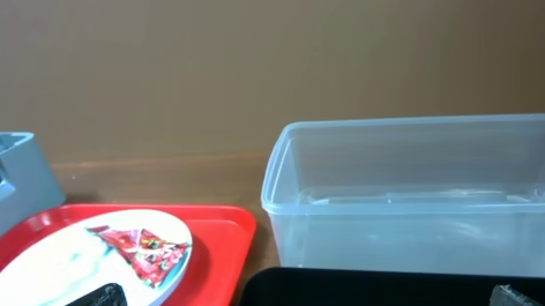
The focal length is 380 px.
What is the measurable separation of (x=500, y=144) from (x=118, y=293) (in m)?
0.437

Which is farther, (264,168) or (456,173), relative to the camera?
(264,168)

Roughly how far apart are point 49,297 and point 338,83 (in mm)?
450

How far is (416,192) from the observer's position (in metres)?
0.454

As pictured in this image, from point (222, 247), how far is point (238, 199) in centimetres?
9.9

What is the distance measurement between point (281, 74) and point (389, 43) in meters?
0.168

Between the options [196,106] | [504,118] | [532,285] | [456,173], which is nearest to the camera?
[532,285]

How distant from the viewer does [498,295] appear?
0.085 metres

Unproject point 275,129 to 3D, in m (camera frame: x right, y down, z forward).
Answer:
(0.007, -0.038, 0.622)

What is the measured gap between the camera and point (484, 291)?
271 mm

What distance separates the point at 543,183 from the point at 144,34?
0.573 m

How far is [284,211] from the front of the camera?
28.2cm

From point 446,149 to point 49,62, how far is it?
59.7 centimetres

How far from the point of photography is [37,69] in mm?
623

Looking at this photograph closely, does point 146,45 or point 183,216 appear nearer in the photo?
point 183,216

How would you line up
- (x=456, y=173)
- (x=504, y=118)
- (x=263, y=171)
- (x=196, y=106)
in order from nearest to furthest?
1. (x=504, y=118)
2. (x=456, y=173)
3. (x=263, y=171)
4. (x=196, y=106)

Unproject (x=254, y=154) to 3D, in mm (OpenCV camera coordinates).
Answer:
(-27, 2, 623)

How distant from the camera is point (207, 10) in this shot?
554 mm

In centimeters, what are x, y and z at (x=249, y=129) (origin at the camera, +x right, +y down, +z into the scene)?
(-3.5, -3.8, 62.7)

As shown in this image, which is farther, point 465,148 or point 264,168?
point 264,168

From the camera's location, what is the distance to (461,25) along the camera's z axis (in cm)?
52.1

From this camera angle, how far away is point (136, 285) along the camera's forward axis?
0.363m

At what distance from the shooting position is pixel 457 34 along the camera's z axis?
1.726ft
